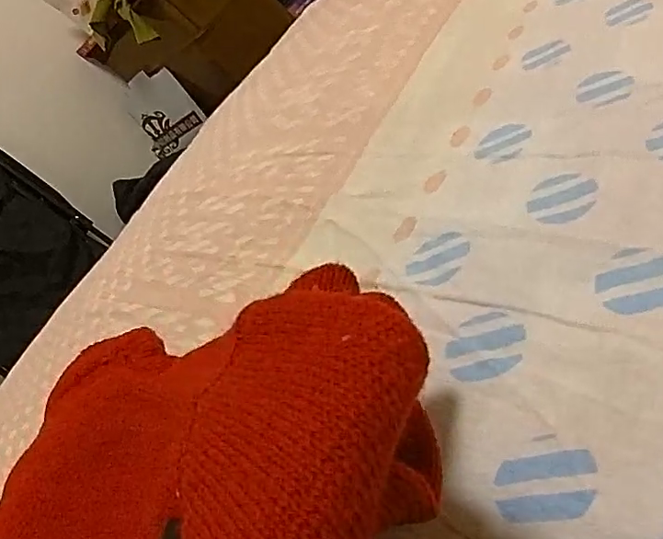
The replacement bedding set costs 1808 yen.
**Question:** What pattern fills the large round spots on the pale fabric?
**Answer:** Stripes

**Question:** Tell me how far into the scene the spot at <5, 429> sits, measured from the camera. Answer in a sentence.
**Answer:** Along the camera's viewing axis, the spot at <5, 429> is 37.9 cm out.

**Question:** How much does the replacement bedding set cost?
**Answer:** The replacement bedding set costs 1808 yen.

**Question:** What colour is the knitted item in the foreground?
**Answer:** The knitted item is red.

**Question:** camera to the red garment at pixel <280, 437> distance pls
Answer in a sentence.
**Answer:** The depth of the red garment at pixel <280, 437> is 8.8 cm.

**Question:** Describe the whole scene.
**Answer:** A red knitted item fills the lower left of the view, resting on pale fabric printed with blue striped spots and a pinkish patterned border. Beyond the edge of the fabric are a pale wall, a brown cardboard-like box and some dark objects.

